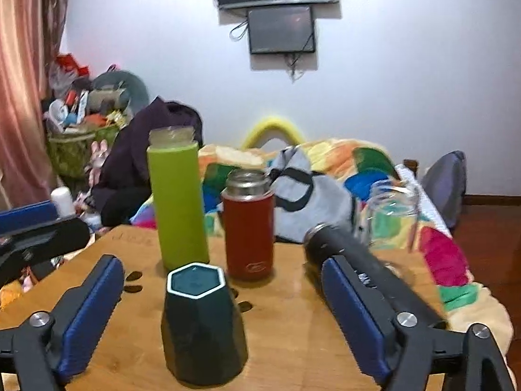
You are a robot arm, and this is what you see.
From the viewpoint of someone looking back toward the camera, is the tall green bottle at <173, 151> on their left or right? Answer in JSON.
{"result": "right"}

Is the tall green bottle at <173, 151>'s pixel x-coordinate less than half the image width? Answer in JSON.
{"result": "yes"}

